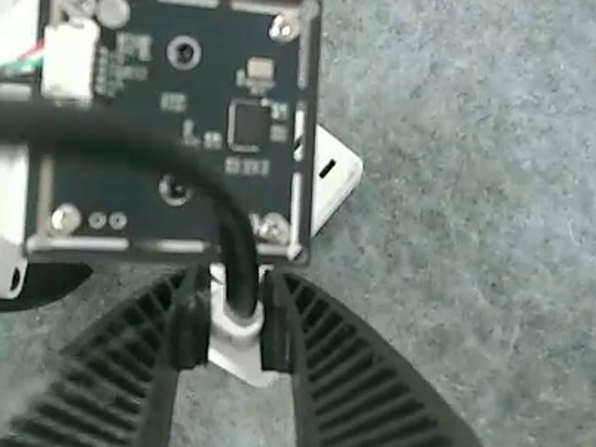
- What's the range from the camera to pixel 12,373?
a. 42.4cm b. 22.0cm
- b. 22.0cm
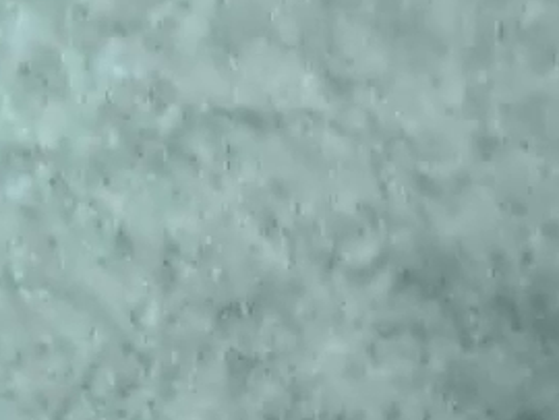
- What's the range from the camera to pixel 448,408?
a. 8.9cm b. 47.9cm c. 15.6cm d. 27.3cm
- c. 15.6cm
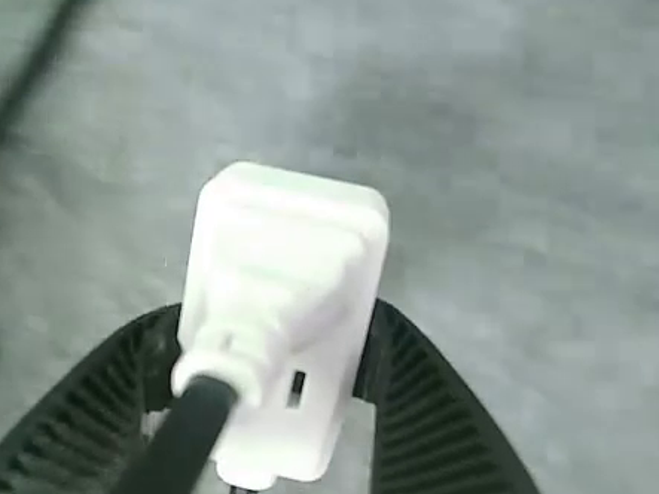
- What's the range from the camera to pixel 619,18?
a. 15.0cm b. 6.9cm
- a. 15.0cm
